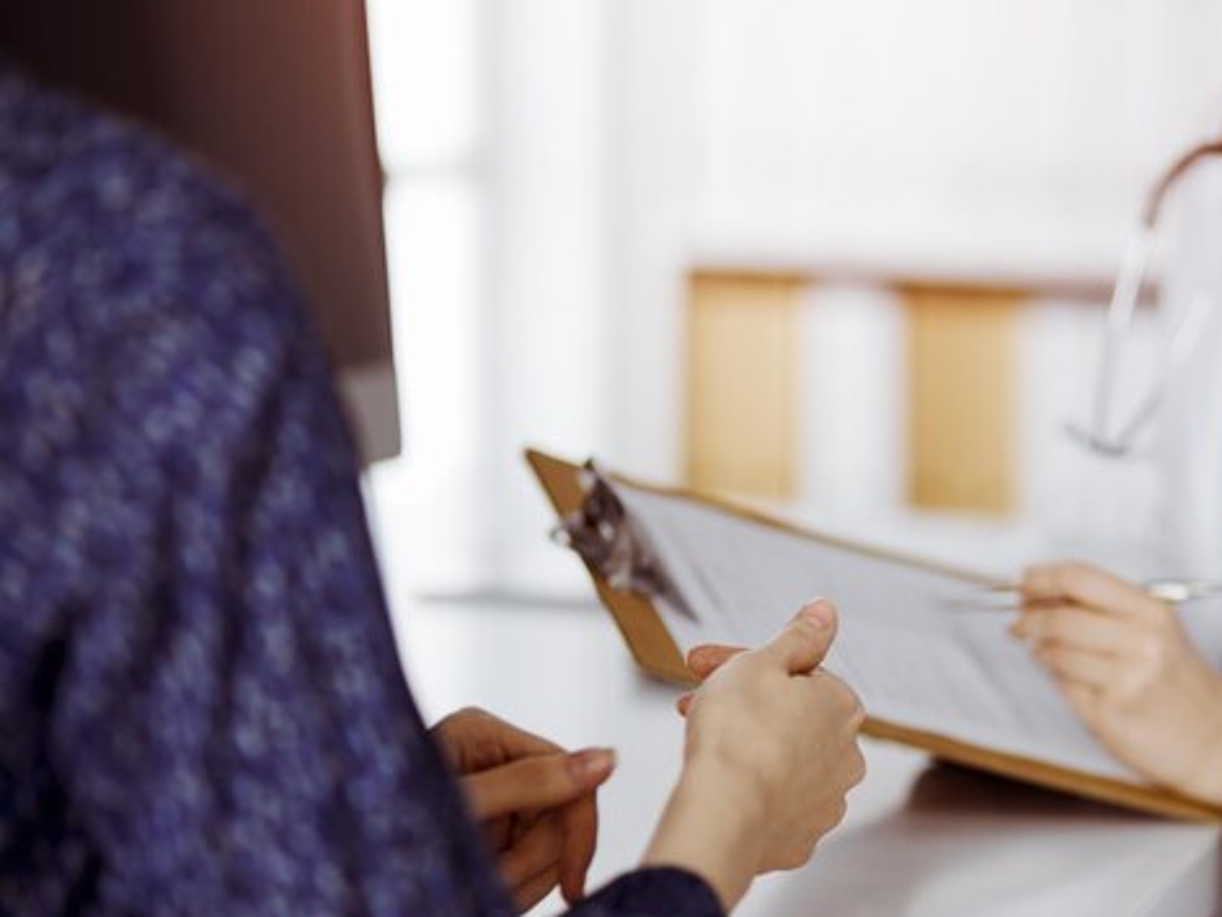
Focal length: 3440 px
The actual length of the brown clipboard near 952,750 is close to 0.34 m.
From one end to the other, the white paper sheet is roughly 0.28 m.
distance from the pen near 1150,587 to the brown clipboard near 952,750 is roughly 0.21 m
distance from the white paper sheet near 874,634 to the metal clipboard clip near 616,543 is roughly 0.15 m
